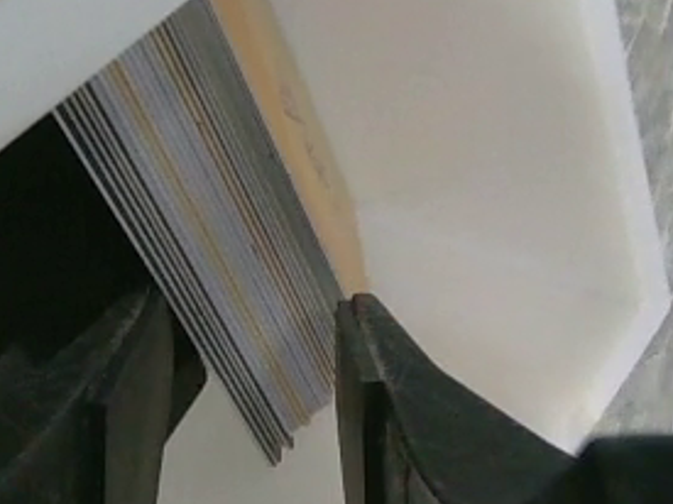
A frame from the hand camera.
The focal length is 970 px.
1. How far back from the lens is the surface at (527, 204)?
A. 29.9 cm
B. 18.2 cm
B
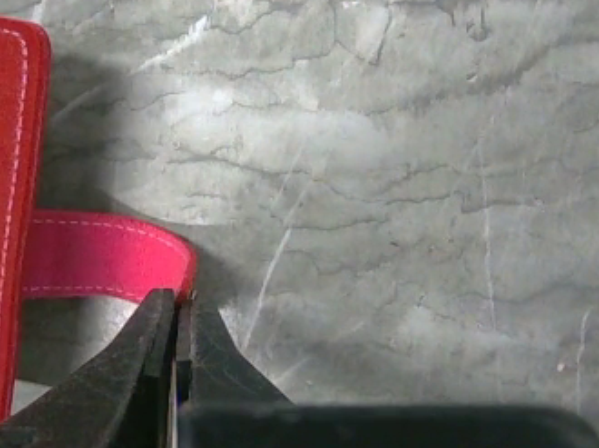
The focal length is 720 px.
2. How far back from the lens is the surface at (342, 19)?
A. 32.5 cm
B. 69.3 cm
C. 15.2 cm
C
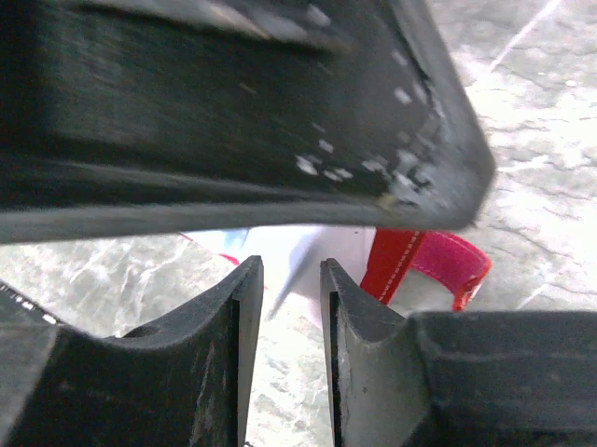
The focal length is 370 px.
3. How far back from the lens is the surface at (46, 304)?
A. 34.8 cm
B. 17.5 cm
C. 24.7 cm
C
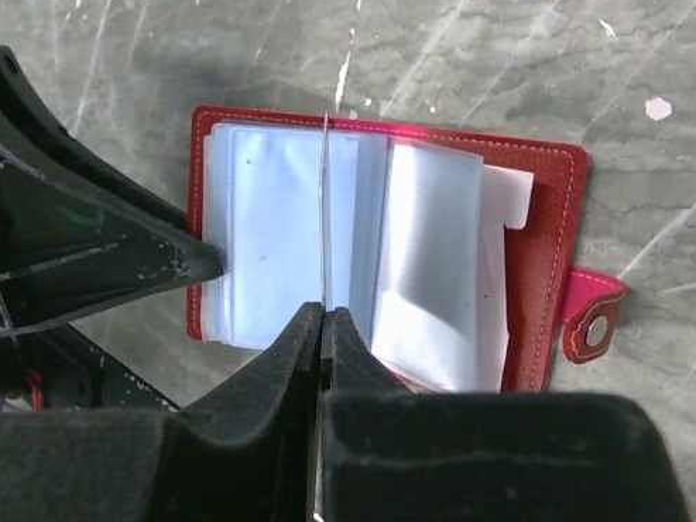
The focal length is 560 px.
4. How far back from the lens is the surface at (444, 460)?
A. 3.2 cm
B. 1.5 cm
A
